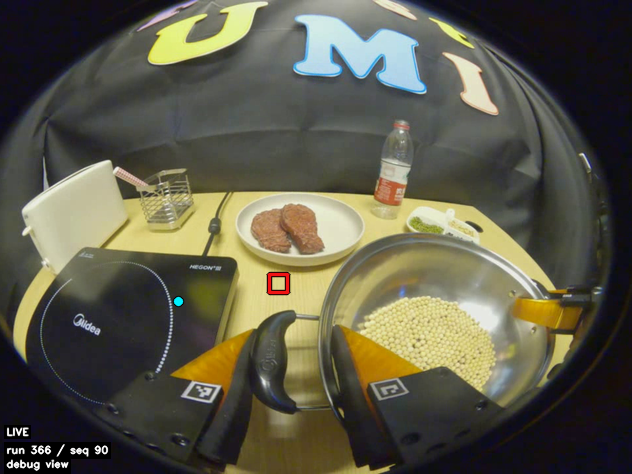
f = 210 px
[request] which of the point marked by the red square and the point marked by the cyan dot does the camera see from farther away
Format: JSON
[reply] {"answer": "point marked by the red square"}
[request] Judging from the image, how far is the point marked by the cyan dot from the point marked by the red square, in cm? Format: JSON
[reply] {"answer_cm": 13.3}
